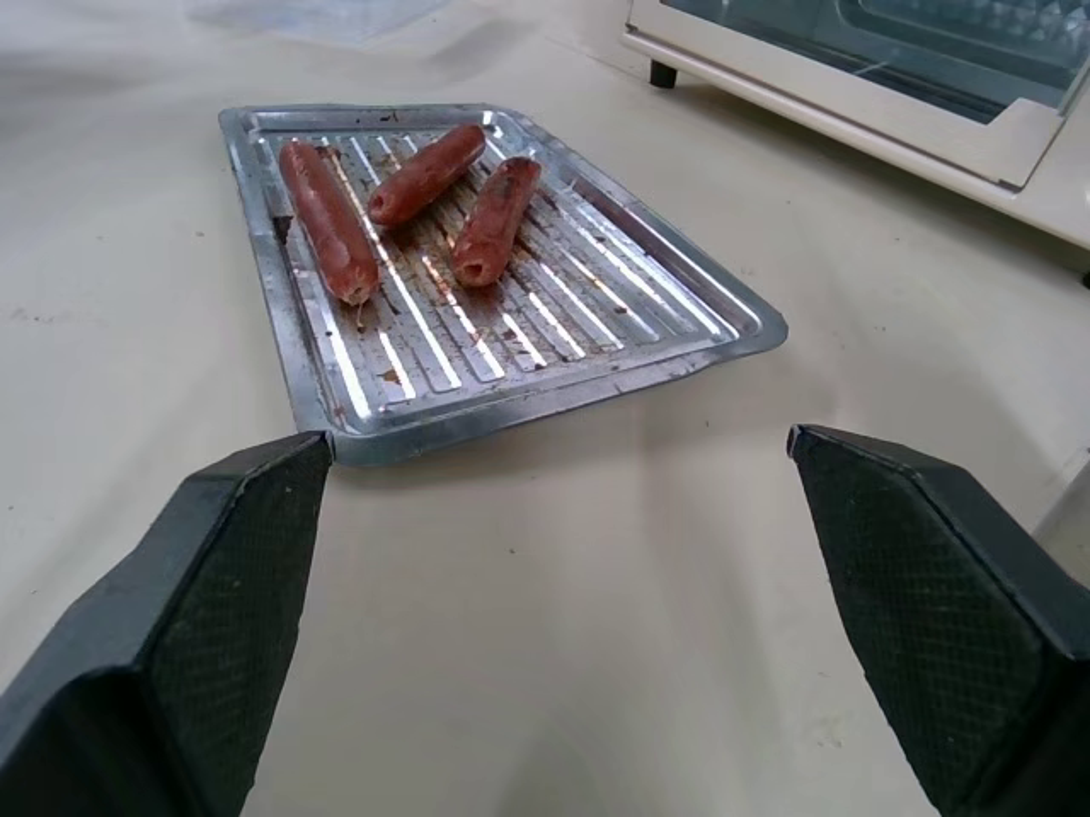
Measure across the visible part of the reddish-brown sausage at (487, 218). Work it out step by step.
True size: about 1.7 cm
Edge pixels: (472, 213), (516, 229)
Size in pixels = sqrt((516 - 472)^2 + (229 - 213)^2) = 47 px
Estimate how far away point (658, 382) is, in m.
0.195
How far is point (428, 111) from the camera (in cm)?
32.1
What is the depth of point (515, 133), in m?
0.328
